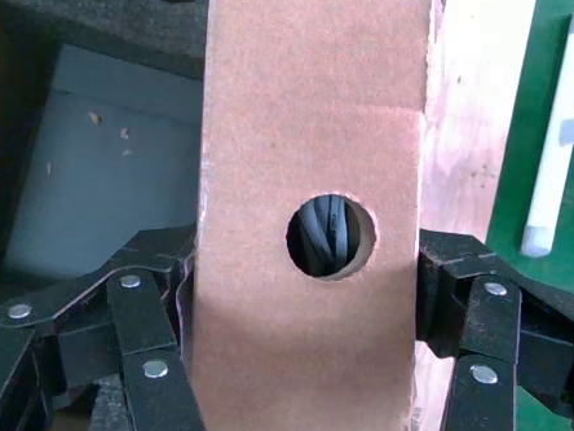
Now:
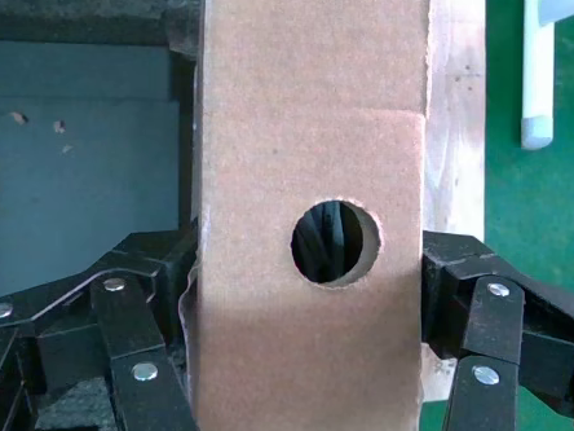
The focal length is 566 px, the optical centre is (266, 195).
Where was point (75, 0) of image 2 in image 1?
[172, 38]
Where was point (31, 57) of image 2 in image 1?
[120, 72]
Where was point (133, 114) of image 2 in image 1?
[189, 137]
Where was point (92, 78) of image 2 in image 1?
[164, 100]
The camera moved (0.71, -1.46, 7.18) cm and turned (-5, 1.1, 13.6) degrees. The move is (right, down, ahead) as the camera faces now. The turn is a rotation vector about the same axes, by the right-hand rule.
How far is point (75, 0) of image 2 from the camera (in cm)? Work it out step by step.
In image 1: (172, 38)
Lens distortion: small
With the camera's turn undone = (172, 38) rotated by (5, -1.1, -13.6) degrees = (117, 12)
Parallax in x = 117 - 75 = 42 px
Pixels from centre = 117 - 266 = -149 px
Depth = (focal length * move right - pixels from centre * move ahead) / parallax = (566 * 0.71 - (-149) * 7.18) / 42 = (401.86 - (-1069.82)) / 42 = 1471.68 / 42 = 35.0 cm
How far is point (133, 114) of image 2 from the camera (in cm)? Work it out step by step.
In image 1: (189, 137)
Lens distortion: small
With the camera's turn undone = (189, 137) rotated by (5, -1.1, -13.6) degrees = (160, 108)
Parallax in x = 160 - 133 = 27 px
Pixels from centre = 160 - 266 = -106 px
Depth = (focal length * move right - pixels from centre * move ahead) / parallax = (566 * 0.71 - (-106) * 7.18) / 27 = (401.86 - (-761.08)) / 27 = 1162.94 / 27 = 43.1 cm
